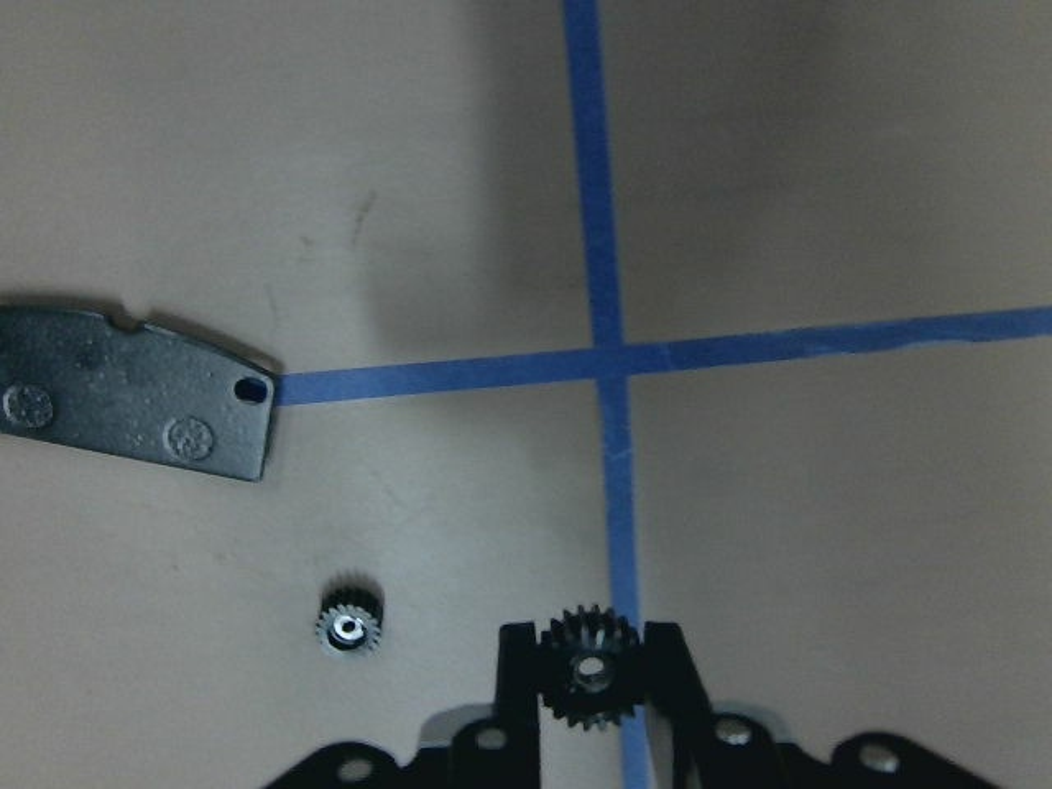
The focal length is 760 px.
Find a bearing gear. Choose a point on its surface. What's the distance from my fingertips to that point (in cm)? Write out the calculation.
Where the fingertips would meet: pixel (589, 670), depth ≈ 16.0 cm
Bearing gear: pixel (589, 648), depth ≈ 15.1 cm
Ahead = object depth - fingertip depth = 15.1 - 16.0 = -0.9 cm
Right of the fingertips ≈ -0.1 cm
Down from the fingertips ≈ -0.8 cm
Distance = sqrt(ahead^2 + right^2 + down^2) = sqrt((-0.9)^2 + (-0.1)^2 + (-0.8)^2) = 1.2 cm
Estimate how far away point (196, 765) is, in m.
0.244
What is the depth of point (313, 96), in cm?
19.5
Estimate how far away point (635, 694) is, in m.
0.148
